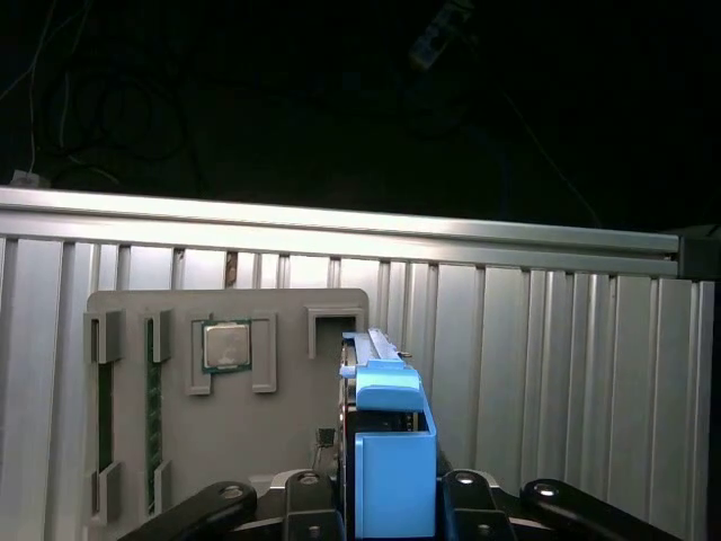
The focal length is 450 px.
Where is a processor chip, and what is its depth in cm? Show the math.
Pixel: (227, 346)
Opposite edges: (227, 322), (227, 369)
Size in pixels = 369 - 322 = 47 px
True size ≈ 3.4 cm
Depth = focal length * true size / size in pixels = 450 * 3.4 / 47 = 32.6 cm
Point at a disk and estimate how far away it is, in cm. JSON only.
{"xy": [389, 452], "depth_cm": 10.9}
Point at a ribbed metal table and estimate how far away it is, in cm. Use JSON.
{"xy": [541, 373], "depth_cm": 36.8}
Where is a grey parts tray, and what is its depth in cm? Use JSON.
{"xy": [283, 452], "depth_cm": 33.5}
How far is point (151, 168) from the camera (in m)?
1.140
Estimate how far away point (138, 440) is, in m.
0.323
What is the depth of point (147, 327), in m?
0.301
